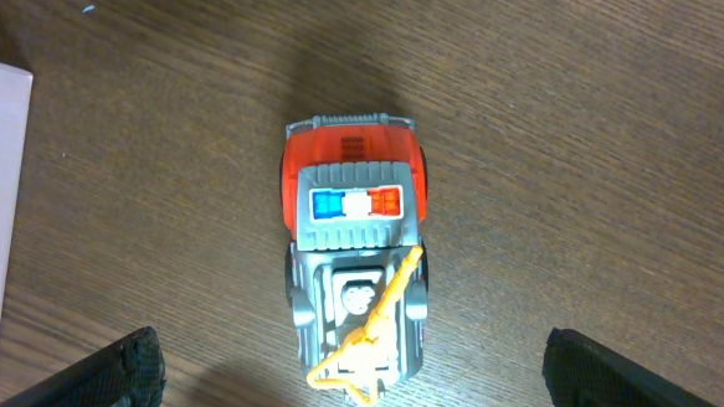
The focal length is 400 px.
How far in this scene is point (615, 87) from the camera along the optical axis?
0.204 metres

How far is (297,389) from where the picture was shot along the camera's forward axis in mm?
213

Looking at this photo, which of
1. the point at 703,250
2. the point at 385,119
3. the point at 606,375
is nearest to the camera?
the point at 606,375

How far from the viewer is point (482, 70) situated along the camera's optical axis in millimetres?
200

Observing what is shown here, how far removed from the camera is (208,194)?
20.0cm

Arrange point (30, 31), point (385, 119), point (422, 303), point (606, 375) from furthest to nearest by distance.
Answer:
point (30, 31) → point (385, 119) → point (422, 303) → point (606, 375)

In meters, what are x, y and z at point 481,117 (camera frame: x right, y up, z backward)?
(0.060, 0.043, -0.202)

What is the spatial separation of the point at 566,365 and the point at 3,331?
0.258 meters

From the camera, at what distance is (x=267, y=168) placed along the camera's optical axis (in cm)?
20.0

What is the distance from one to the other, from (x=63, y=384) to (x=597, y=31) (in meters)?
0.244

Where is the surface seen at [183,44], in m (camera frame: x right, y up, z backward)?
(-0.086, 0.077, -0.192)

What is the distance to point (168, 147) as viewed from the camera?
197mm

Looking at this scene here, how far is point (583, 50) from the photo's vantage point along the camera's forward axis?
0.201 m

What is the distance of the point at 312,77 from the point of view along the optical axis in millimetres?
196

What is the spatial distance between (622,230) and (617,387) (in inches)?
6.70

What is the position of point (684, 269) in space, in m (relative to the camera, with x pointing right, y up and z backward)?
(0.173, -0.036, -0.216)

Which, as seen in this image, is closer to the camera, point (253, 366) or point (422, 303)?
point (422, 303)

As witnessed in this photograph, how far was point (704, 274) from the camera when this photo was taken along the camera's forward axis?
217mm

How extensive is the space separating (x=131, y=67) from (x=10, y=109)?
61 mm

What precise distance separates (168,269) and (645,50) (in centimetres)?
26.5

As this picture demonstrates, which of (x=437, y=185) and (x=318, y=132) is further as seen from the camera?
(x=437, y=185)

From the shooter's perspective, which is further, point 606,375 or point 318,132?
point 318,132

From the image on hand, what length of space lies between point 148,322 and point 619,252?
9.80 inches
